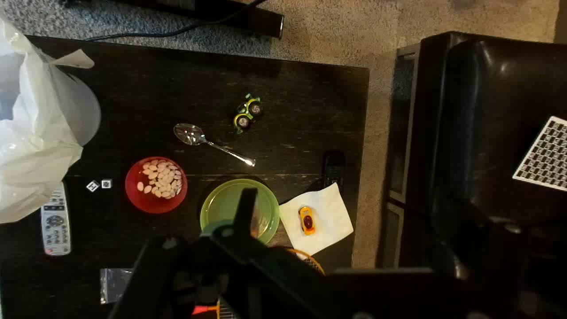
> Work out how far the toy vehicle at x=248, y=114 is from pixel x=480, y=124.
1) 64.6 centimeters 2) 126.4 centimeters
1) 64.6 centimeters
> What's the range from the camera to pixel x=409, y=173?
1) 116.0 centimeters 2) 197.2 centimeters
1) 116.0 centimeters
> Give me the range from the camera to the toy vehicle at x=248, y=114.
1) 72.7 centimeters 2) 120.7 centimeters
1) 72.7 centimeters
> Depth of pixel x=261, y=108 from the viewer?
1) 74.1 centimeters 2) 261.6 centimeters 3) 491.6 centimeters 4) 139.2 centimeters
1) 74.1 centimeters
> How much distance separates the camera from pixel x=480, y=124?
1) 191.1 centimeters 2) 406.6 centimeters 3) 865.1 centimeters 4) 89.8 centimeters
4) 89.8 centimeters
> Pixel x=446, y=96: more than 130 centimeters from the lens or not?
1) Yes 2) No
2) No
